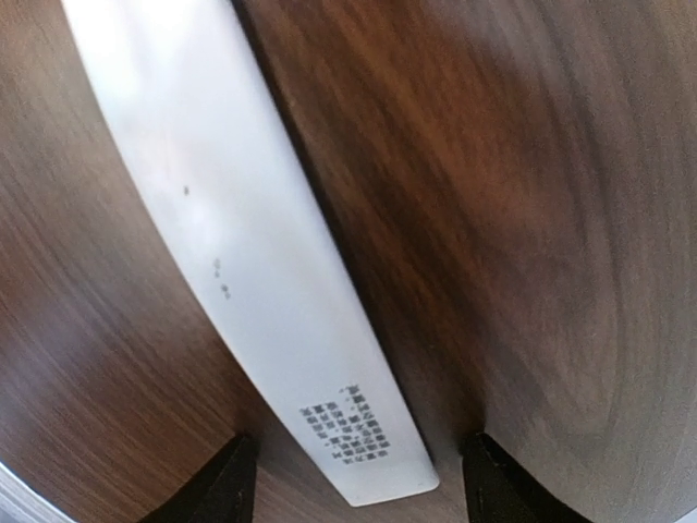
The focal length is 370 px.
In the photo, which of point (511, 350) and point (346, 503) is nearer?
point (511, 350)

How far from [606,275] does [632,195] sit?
19mm

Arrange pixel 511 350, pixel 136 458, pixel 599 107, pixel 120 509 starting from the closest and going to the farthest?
1. pixel 599 107
2. pixel 511 350
3. pixel 136 458
4. pixel 120 509

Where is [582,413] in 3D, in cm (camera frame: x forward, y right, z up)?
(8.9, 6.8, -4.6)

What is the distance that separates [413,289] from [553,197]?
0.106 ft

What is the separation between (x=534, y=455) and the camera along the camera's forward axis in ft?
0.32

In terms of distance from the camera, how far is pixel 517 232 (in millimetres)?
65

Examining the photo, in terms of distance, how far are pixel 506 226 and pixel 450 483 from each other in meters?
0.09

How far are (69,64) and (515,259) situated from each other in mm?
95

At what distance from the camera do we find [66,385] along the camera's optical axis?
8.4cm

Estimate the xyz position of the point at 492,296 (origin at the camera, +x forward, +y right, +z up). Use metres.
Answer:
(0.071, 0.028, -0.008)

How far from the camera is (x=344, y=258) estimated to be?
0.07 meters

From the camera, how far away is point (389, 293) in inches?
2.75

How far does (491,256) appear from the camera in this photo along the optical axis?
6.7cm

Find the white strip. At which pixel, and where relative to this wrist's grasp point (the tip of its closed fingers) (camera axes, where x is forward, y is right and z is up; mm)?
[252, 251], offset (-29, -19, 56)

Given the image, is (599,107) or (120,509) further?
(120,509)

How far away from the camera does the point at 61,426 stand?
0.309 feet

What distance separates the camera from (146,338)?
0.246 ft
